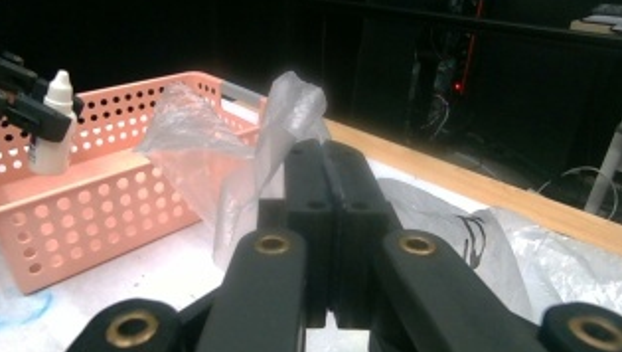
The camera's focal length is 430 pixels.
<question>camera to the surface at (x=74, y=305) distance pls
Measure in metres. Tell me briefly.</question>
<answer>Somewhere near 0.31 m.</answer>
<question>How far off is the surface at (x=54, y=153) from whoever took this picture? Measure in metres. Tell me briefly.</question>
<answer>About 0.33 m from the camera.</answer>
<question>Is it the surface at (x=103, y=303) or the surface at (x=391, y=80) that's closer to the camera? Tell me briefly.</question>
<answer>The surface at (x=103, y=303), I think.</answer>
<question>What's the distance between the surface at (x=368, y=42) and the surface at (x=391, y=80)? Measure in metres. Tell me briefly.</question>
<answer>About 0.17 m, straight-line.</answer>
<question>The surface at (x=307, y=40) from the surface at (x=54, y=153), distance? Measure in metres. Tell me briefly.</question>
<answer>1.36 m</answer>
